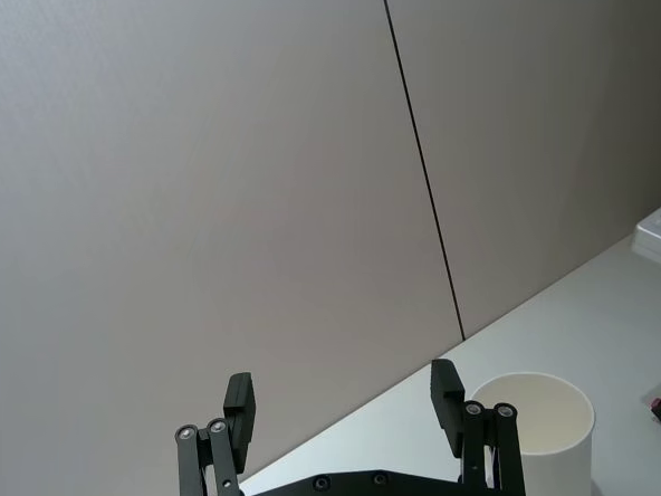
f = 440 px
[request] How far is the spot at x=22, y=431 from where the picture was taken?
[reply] roughly 388 millimeters
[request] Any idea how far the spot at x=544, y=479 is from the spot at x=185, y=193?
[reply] roughly 377 millimeters
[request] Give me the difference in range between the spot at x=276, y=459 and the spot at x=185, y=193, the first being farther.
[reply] roughly 94 millimeters
